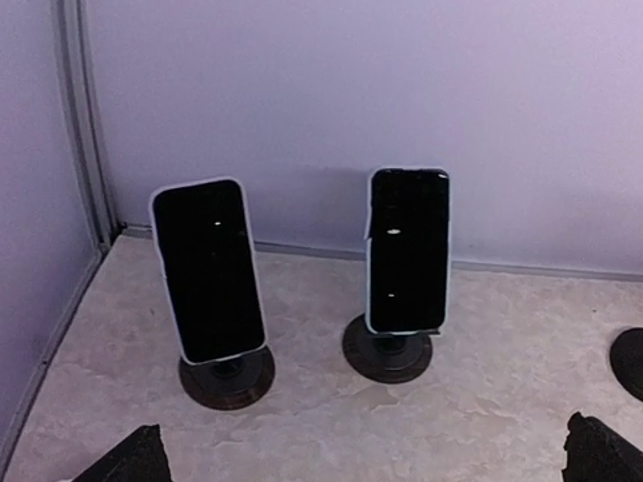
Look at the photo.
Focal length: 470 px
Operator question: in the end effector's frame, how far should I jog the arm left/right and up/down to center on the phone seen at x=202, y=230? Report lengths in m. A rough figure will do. left: 0.12 m / down: 0.07 m
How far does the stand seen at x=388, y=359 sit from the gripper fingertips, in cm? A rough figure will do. 37 cm
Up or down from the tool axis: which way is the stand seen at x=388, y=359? down
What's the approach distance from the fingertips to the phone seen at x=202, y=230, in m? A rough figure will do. 0.24 m
